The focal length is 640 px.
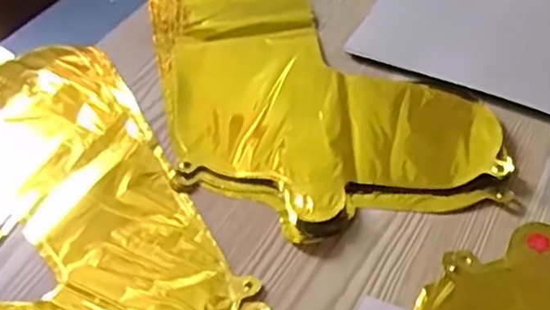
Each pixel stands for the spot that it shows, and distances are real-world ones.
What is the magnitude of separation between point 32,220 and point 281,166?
181 mm

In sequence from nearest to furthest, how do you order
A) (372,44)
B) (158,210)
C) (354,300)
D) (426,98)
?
1. (354,300)
2. (158,210)
3. (426,98)
4. (372,44)

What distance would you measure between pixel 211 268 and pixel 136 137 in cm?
14.3

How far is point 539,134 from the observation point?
0.496m

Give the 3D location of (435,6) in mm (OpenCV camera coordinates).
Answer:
(158, -145, 619)

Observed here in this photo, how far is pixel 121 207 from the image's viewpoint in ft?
1.555

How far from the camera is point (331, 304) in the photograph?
0.408m

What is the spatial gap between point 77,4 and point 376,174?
405 mm

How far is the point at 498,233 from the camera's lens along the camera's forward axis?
1.424 feet

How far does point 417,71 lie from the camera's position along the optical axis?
22.30 inches

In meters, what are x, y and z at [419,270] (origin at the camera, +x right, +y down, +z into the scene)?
(0.097, 0.077, 0.420)

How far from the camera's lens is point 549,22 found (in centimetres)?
58.5

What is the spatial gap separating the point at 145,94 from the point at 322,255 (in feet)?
0.745

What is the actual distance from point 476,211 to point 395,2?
26.3 centimetres

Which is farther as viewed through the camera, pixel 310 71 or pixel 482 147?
pixel 310 71

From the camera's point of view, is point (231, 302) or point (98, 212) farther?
point (98, 212)

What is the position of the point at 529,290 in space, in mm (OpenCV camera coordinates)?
(165, 88, 401)

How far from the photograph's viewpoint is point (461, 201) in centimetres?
45.5

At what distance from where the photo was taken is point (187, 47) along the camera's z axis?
1.974 ft

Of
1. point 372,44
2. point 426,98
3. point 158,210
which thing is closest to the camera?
point 158,210

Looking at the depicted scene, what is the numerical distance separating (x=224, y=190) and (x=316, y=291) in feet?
0.360

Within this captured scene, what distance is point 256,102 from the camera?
53.7 cm

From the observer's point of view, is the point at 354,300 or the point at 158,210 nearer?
the point at 354,300
